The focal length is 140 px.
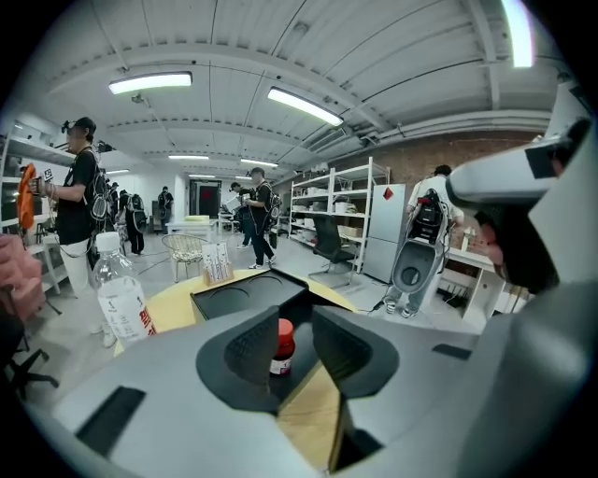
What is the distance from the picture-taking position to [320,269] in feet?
8.274

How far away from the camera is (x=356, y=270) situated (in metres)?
2.510

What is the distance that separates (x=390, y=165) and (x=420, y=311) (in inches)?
101.59

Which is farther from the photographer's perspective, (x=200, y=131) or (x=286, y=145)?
(x=286, y=145)

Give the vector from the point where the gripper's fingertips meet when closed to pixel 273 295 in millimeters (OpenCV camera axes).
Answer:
(-64, 74, 195)

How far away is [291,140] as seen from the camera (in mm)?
3196

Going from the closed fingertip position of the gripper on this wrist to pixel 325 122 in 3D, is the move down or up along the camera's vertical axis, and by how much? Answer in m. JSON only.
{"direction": "up", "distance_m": 2.476}

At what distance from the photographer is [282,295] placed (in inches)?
12.19

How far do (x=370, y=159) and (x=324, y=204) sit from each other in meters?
1.654

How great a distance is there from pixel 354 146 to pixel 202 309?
3.722 m

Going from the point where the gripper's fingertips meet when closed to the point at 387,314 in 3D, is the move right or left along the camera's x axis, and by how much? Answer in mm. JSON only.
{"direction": "right", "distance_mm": 983}

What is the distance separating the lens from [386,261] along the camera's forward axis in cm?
197.0

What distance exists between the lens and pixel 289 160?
466.9 cm

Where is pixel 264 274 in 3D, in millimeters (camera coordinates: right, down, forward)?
(-95, 102, 390)

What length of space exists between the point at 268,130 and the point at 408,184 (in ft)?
10.565

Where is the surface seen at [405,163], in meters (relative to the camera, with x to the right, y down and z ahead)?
(1.979, -1.391, 2.038)

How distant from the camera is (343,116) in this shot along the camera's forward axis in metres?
2.032

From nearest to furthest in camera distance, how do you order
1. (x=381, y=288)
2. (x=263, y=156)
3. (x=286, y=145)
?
(x=381, y=288)
(x=286, y=145)
(x=263, y=156)

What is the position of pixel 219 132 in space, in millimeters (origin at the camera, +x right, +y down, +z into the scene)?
(-1801, -2454, 2512)

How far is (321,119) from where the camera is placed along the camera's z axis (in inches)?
91.62

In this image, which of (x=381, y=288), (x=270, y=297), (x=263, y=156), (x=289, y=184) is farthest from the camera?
(x=289, y=184)

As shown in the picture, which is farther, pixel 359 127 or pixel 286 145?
pixel 286 145

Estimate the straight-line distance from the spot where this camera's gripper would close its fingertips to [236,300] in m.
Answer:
0.223

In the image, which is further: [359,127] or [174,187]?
[174,187]

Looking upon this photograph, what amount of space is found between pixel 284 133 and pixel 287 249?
115.97 inches

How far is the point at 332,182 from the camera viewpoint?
289.8cm

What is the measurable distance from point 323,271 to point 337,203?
4.725 feet
